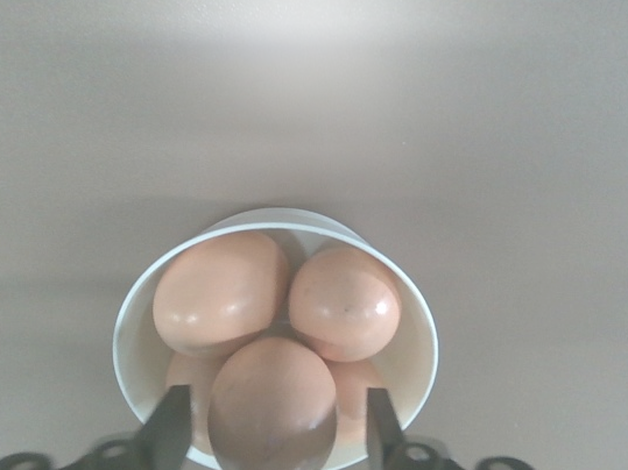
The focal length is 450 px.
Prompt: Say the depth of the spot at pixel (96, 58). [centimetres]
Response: 16.4 cm

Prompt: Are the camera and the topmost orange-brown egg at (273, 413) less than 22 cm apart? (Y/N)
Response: Y

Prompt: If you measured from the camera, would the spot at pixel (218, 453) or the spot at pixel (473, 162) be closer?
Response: the spot at pixel (218, 453)

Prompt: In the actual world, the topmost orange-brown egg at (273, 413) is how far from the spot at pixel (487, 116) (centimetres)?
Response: 13.5 cm

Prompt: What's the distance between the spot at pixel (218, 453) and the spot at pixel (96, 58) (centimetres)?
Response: 14.4 cm

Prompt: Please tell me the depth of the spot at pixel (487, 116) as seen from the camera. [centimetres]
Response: 17.7 cm

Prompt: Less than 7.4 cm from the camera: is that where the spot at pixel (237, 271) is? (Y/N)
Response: N

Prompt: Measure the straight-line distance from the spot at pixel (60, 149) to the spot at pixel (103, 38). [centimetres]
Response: 4.6 cm

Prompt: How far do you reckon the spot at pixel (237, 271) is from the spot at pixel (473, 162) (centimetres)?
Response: 10.5 cm

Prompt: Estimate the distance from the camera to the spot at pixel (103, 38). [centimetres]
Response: 16.1 cm

